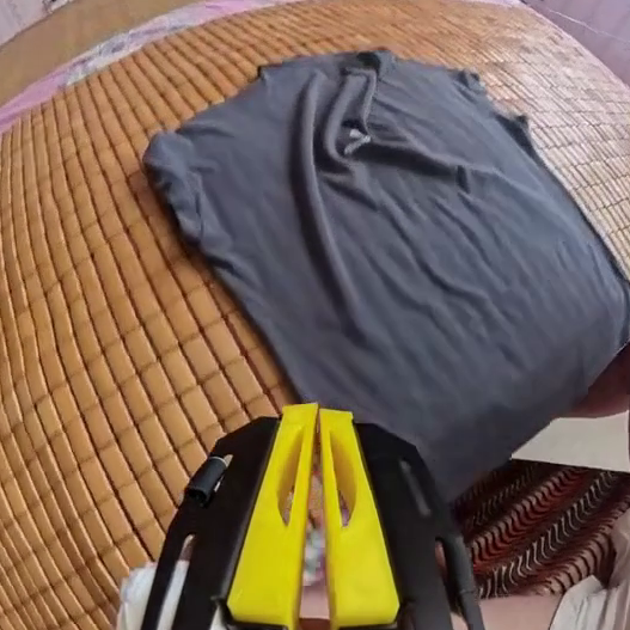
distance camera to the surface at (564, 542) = 29.5 cm.
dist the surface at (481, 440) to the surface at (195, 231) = 36.9 cm.
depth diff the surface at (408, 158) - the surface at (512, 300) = 6.5 cm.
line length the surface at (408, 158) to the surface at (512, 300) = 21.6 cm.
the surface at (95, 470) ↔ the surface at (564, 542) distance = 57.0 cm.
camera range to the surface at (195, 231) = 35.0 cm.
